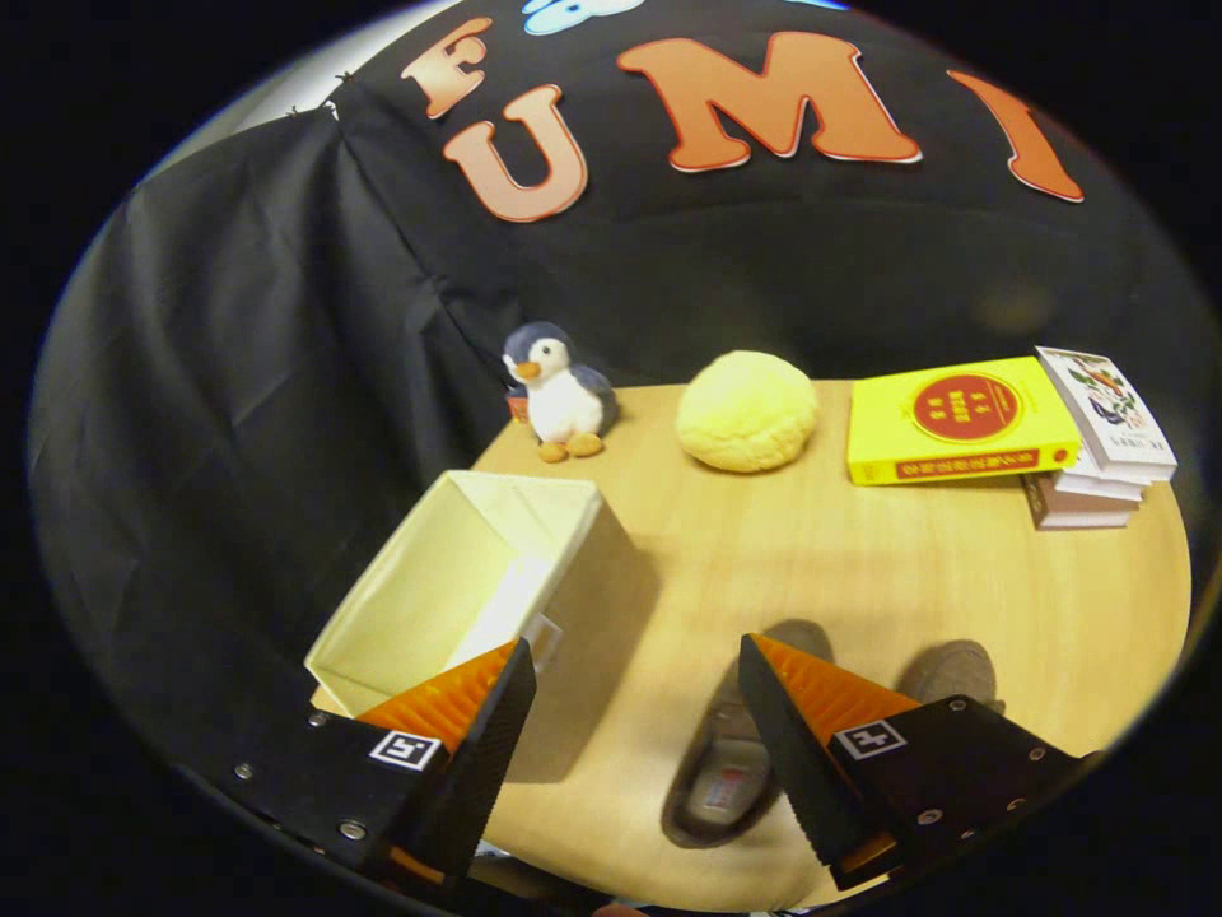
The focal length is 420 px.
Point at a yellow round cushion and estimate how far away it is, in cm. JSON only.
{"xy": [747, 410], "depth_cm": 42.0}
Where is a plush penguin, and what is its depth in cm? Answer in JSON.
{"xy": [560, 392], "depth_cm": 56.8}
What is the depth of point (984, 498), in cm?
33.1
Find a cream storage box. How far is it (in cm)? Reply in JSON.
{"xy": [467, 578], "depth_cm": 41.5}
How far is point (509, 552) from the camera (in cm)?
46.2
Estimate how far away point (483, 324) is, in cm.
89.1
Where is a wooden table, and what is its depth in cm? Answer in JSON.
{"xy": [824, 573], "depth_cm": 35.5}
